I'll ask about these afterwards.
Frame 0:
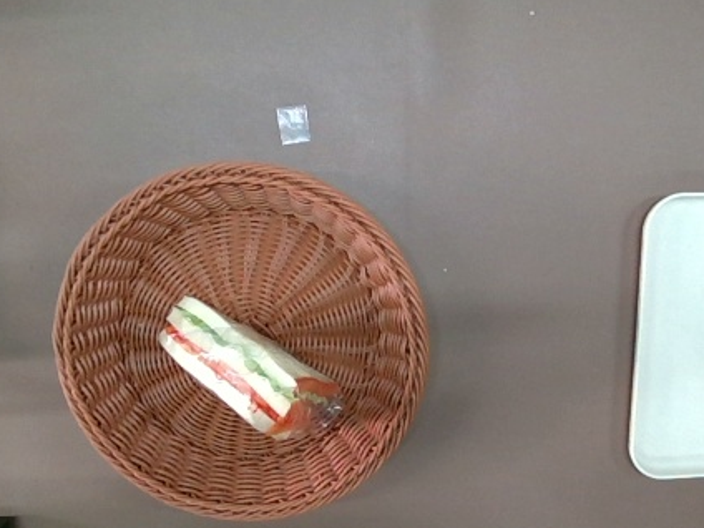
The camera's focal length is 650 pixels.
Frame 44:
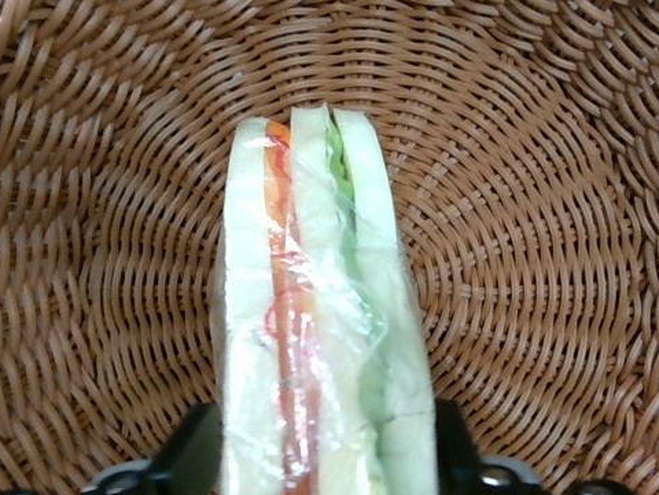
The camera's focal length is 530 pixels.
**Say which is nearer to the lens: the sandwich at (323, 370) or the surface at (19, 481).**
the sandwich at (323, 370)

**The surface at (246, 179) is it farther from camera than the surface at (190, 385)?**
no

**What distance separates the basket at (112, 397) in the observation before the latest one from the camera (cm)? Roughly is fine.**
54 centimetres

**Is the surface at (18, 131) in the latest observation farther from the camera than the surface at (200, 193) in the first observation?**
no

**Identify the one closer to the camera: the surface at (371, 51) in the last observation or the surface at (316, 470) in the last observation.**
the surface at (316, 470) in the last observation

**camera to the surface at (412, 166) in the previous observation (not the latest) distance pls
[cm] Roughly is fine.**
55 centimetres

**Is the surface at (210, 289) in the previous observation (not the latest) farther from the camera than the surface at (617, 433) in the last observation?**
yes

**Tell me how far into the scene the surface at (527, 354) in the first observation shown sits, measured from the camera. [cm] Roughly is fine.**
57 centimetres

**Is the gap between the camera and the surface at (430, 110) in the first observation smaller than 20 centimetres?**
no

